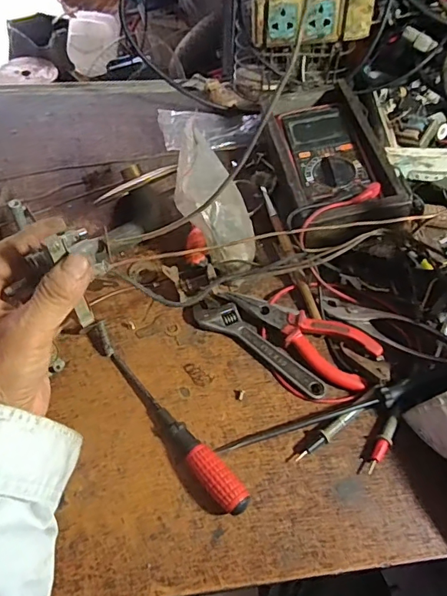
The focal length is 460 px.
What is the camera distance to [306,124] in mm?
555

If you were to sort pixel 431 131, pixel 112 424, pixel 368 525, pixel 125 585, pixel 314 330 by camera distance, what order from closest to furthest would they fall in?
pixel 125 585 → pixel 368 525 → pixel 112 424 → pixel 314 330 → pixel 431 131

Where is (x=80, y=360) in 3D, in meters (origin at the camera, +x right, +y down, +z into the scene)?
(-0.126, 0.056, 0.408)

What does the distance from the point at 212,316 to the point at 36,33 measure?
1959 mm

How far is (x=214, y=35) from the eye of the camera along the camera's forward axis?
64.12 inches

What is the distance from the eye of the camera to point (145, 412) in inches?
15.10

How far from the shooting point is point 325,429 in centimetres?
37.5

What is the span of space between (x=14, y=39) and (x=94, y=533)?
2092 mm

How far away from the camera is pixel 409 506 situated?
0.351m

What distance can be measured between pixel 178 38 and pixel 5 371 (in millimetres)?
1794

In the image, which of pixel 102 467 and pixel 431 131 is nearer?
pixel 102 467

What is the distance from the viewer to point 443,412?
0.351m

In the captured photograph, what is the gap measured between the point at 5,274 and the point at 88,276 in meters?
0.064

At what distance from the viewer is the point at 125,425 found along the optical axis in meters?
0.377

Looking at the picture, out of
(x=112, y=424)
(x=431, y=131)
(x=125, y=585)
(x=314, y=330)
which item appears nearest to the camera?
(x=125, y=585)

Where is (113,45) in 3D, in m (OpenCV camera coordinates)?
(-0.407, -0.937, 1.825)

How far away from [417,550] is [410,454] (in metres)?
0.074

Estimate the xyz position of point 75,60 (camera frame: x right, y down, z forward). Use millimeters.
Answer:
(-547, -876, 1812)

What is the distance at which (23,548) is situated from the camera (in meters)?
0.270

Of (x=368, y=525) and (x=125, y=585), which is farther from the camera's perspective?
(x=368, y=525)

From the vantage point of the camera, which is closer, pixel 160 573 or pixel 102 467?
pixel 160 573

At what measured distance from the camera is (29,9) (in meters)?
2.412

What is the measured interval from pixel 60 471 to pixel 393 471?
25.6 centimetres
